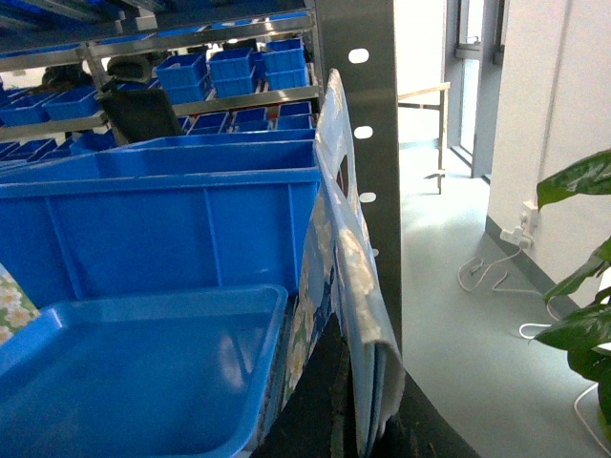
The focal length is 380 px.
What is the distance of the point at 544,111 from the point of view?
141.1 cm

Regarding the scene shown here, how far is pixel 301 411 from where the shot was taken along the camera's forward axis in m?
0.065

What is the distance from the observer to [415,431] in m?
0.062

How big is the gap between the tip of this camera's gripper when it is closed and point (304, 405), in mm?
37

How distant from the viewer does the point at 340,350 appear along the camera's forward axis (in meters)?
0.079

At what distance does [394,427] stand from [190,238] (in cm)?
44.3

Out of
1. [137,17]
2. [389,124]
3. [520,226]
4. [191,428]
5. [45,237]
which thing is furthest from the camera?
[520,226]

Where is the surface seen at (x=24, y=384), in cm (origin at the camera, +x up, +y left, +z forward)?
(-15.0, 29.5, 38.9)

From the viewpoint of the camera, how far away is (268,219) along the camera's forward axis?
0.466m

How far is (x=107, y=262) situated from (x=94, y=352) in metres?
0.114

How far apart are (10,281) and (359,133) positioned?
44.8 cm

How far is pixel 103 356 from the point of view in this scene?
1.387ft

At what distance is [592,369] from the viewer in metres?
1.009

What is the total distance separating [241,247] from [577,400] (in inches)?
52.45

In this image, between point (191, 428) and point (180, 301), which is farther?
point (180, 301)

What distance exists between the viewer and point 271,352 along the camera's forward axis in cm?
36.2

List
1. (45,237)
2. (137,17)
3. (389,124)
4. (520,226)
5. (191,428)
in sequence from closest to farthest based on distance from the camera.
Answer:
1. (389,124)
2. (191,428)
3. (45,237)
4. (137,17)
5. (520,226)

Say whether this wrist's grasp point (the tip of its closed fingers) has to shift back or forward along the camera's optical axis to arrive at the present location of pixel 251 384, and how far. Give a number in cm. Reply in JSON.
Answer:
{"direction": "forward", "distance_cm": 22.4}

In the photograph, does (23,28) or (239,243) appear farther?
(23,28)

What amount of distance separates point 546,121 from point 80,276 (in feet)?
5.133

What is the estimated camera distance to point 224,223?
46.7cm

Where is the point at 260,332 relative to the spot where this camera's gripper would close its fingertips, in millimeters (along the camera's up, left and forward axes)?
(-86, 69, 338)

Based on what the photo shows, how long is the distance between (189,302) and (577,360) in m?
1.059

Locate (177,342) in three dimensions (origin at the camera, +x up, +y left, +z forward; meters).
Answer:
(-0.119, 0.155, 0.436)

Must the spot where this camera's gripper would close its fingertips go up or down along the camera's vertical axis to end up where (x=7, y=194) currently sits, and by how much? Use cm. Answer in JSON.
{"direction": "up", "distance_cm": 7.5}

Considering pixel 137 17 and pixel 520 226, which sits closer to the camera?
pixel 137 17

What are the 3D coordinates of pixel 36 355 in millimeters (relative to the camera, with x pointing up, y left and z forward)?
(-134, 315, 433)
